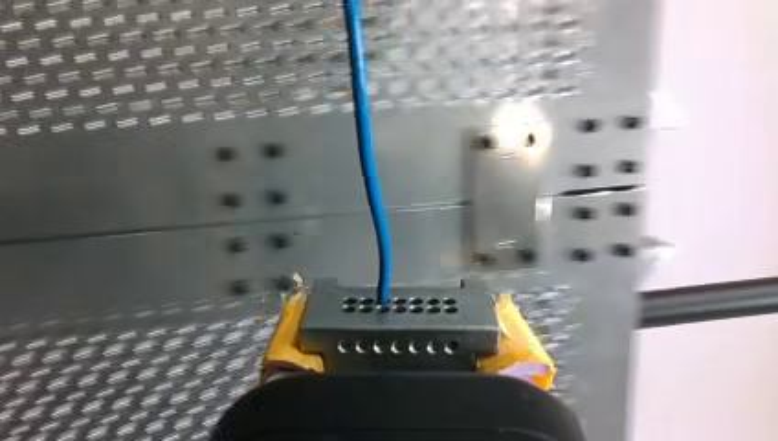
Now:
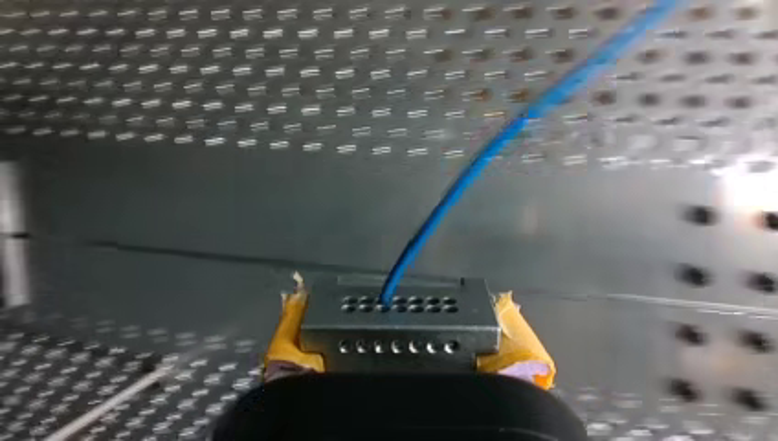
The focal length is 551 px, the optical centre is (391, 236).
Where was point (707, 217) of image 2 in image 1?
[227, 156]
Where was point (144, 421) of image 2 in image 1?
out of view
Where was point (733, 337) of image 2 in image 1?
[268, 240]
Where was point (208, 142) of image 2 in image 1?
out of view
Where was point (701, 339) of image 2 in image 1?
[248, 245]
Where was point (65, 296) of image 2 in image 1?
out of view
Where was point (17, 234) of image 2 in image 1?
out of view
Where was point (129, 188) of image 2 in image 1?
out of view
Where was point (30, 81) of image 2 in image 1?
out of view
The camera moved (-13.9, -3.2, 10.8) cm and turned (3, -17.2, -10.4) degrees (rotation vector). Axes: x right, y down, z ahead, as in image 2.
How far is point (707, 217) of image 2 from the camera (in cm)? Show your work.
Same point in image 1: (227, 156)
Lens distortion: small
With the camera's turn undone = (227, 156) rotated by (-3, 17.2, 10.4) degrees = (410, 175)
Parallax in x = 410 − 707 = -297 px
Pixels from centre = 410 − 391 = 19 px
Depth = (focal length × move right − pixels from centre × move ahead) ÷ parallax = (551 × (-13.9) − 19 × 10.8) ÷ (-297) = (-7658.9 − 205.2) ÷ (-297) = -7864.1 ÷ (-297) = 26.5 cm
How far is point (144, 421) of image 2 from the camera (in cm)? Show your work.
Same point in image 1: out of view, so can't triangulate
Depth by eye ≈ 36.8 cm
